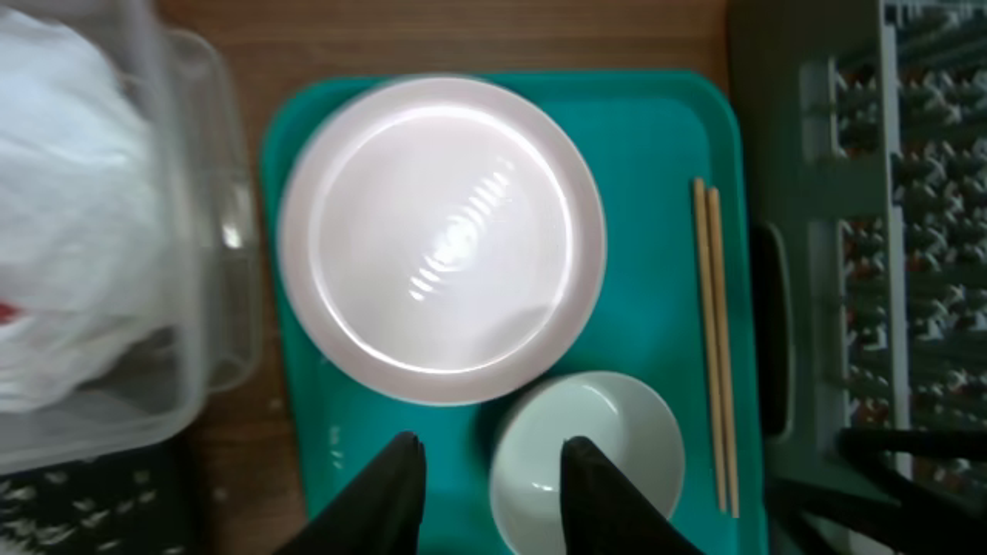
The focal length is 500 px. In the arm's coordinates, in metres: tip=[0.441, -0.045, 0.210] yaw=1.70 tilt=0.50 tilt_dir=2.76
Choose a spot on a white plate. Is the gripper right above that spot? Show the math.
White plate: at (443, 241)
Where the gripper would land: (402, 327)
Gap right in the image ≈ 0.024 m
Gap up in the image ≈ 0.051 m
Image right, in the arm's axes = (cos(yaw), sin(yaw)) = (cos(1.70), sin(1.70)) = (-0.129, 0.992)
Image up, in the arm's axes = (-sin(yaw), cos(yaw)) = (-0.992, -0.129)
Move = gap right * image right + gap up * image up = 0.024 * (-0.129, 0.992) + 0.051 * (-0.992, -0.129) = (-0.054, 0.017) m
Target = tip + move = (0.441, -0.045) + (-0.054, 0.017) = (0.387, -0.028) m
Distance to move = sqrt((-0.054)^2 + 0.017^2) = 0.057 m
Lined up (within 0.02 m)? 0.057 >= 0.02, so no
